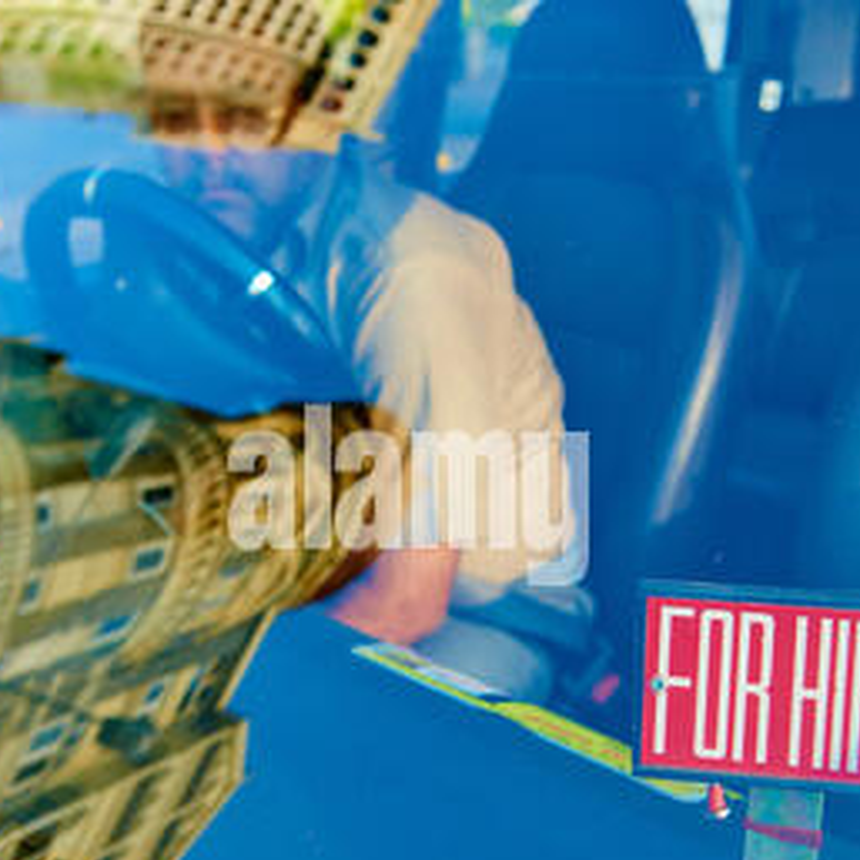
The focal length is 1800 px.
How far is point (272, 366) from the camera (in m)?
1.490
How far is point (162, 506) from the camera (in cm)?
153.9
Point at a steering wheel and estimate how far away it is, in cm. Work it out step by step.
Position in the image: (172, 299)
Opposite edges: (28, 215), (342, 399)
Apparent size = √((342 − 28)² + (399 − 215)²) = 364 px
Real size ≈ 31.1 cm
Distance = focal length × real size ÷ apparent size = 1800 × 31.1 ÷ 364 = 153.8 cm
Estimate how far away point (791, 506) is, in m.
1.421
